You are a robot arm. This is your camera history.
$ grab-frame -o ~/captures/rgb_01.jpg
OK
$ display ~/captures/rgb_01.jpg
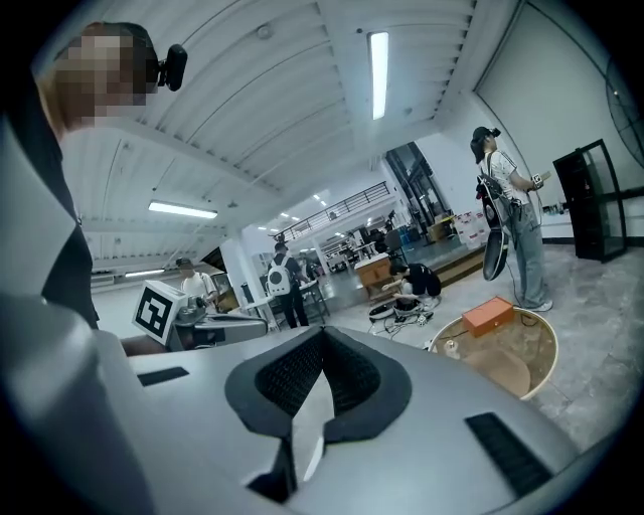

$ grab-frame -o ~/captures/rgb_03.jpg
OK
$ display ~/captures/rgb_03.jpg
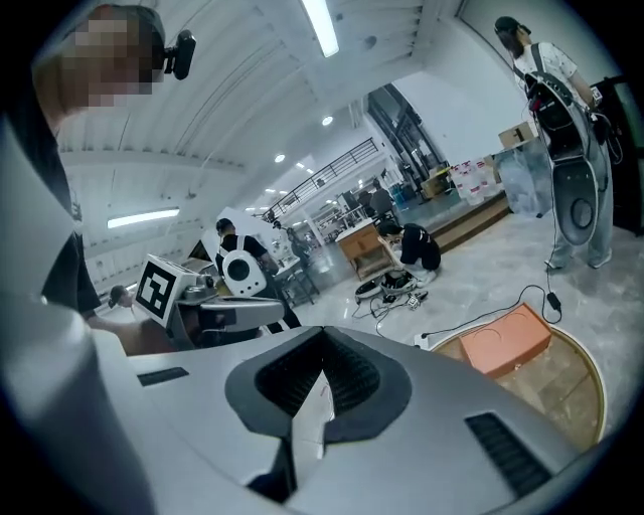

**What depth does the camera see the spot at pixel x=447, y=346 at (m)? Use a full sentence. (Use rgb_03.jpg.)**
The estimated depth of the spot at pixel x=447, y=346 from the camera is 0.40 meters.

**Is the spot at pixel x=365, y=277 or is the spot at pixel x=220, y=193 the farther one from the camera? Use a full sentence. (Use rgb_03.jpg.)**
For the spot at pixel x=365, y=277 versus the spot at pixel x=220, y=193, the deeper object is the spot at pixel x=220, y=193.

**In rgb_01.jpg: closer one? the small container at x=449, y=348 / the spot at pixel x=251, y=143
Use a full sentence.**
Looking at the small container at x=449, y=348 and the spot at pixel x=251, y=143, the camera sits closer to the small container at x=449, y=348.

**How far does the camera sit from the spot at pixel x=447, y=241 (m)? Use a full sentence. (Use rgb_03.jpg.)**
Along the camera's viewing axis, the spot at pixel x=447, y=241 is 1.62 meters out.

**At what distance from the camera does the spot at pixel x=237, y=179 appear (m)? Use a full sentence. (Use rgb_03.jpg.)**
The range from the camera to the spot at pixel x=237, y=179 is 2.68 meters.

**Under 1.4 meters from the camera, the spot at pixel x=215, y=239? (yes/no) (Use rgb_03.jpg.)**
No.

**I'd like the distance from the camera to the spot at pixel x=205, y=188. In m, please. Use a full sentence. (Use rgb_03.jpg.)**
The spot at pixel x=205, y=188 lies at roughly 2.35 meters from the camera.

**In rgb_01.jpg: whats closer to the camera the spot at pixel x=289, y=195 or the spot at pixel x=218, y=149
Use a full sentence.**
In the comparison between the spot at pixel x=289, y=195 and the spot at pixel x=218, y=149, the closer to the camera is the spot at pixel x=218, y=149.

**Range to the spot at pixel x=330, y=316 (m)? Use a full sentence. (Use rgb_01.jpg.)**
The spot at pixel x=330, y=316 lies at roughly 2.94 meters from the camera.

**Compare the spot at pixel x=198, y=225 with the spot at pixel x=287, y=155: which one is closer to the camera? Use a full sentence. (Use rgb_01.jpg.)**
Between the spot at pixel x=198, y=225 and the spot at pixel x=287, y=155, the one closer to the camera is the spot at pixel x=287, y=155.

